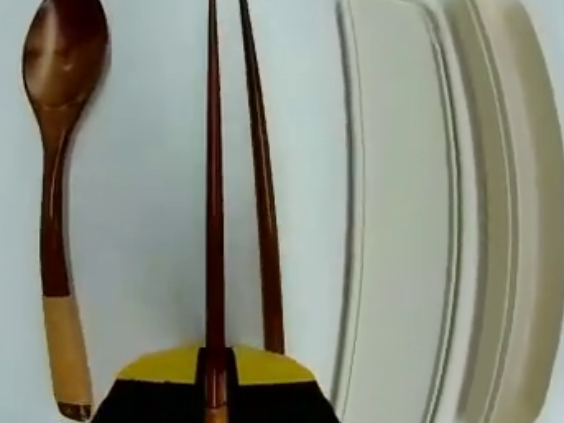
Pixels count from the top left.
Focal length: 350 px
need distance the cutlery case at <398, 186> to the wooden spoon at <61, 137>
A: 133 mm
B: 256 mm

A

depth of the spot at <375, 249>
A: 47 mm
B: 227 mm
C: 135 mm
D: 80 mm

C

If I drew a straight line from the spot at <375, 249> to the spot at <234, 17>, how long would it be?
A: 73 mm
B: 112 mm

B

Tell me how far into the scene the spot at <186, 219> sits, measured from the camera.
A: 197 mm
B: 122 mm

B

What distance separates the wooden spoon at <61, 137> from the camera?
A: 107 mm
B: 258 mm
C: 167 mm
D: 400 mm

A

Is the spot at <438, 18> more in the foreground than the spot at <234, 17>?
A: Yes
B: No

B

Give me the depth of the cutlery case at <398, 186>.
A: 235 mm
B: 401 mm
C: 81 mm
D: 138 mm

D

